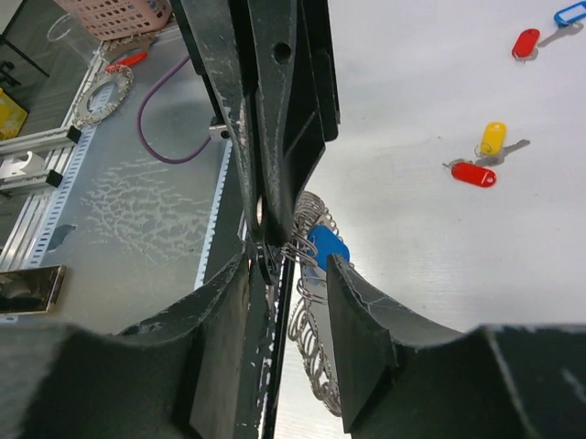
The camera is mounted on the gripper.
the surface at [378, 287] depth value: 398 mm.
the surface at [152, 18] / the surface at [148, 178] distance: 412 mm.
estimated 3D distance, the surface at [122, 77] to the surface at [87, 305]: 505 mm.
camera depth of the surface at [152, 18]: 774 mm.
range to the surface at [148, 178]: 606 mm.
